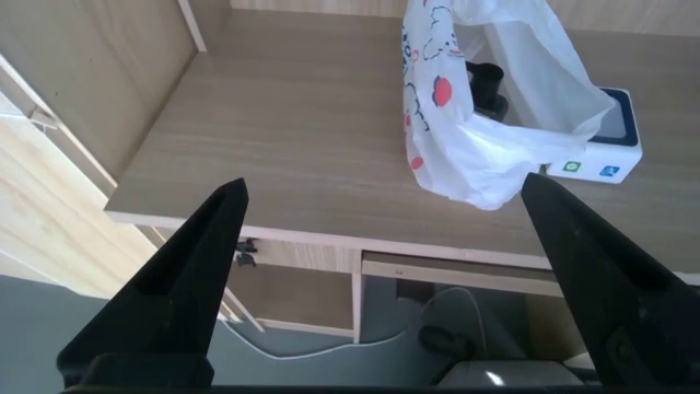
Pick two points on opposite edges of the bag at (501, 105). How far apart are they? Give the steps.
Actual size ≈ 22.6 cm
Endpoints: (404, 105), (615, 105)
Size in the image = 615 - 404 = 211 px
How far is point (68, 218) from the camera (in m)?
0.585
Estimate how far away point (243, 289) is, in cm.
84.3
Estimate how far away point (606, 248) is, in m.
0.089
